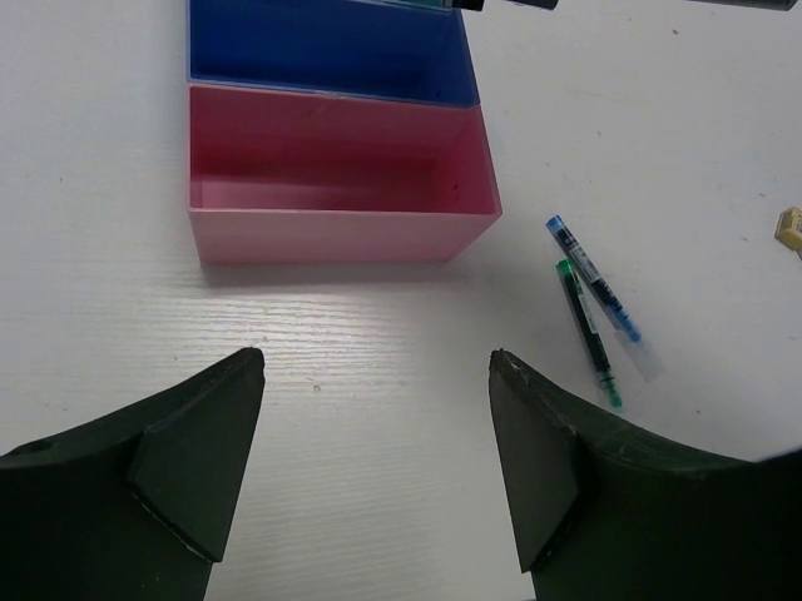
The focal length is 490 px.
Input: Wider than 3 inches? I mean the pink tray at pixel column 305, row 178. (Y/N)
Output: Y.
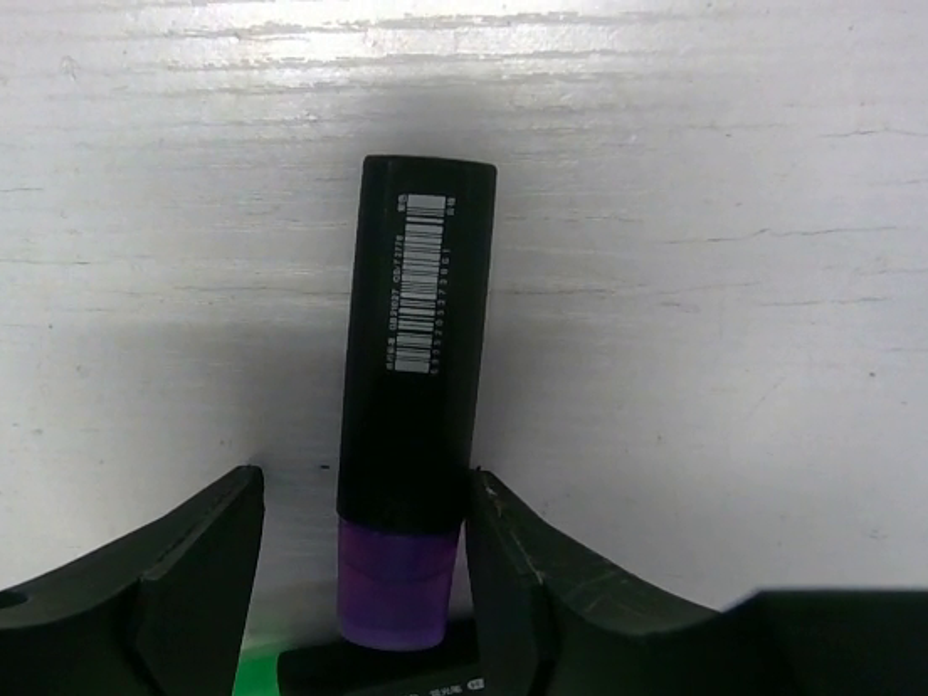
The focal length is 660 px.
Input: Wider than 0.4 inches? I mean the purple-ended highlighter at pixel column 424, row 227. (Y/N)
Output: Y.
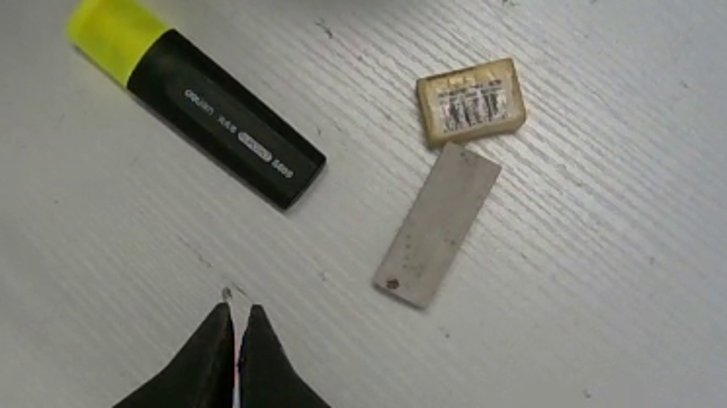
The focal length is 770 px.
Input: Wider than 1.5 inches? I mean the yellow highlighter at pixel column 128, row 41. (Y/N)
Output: N.
